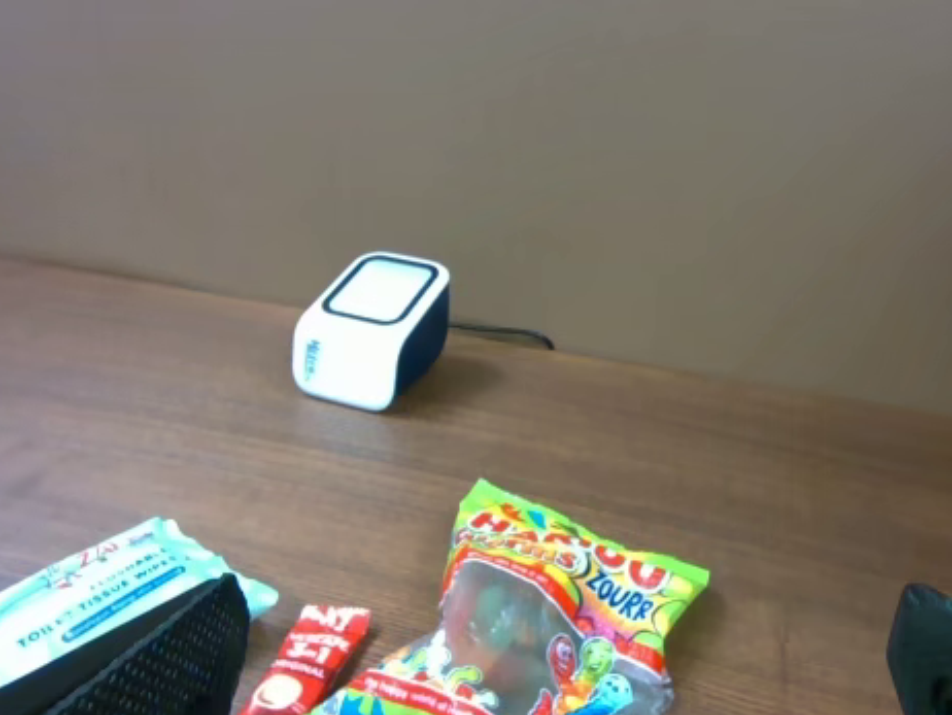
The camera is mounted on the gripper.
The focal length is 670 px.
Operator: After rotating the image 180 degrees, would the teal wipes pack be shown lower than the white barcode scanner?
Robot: no
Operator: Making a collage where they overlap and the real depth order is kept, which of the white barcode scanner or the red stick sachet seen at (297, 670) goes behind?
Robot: the white barcode scanner
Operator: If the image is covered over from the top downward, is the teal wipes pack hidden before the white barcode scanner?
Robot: no
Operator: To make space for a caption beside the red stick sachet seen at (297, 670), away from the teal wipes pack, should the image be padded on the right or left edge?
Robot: right
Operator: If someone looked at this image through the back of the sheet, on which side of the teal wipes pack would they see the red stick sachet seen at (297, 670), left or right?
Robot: left
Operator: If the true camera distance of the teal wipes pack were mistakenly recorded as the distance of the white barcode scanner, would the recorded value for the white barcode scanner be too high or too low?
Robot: too low
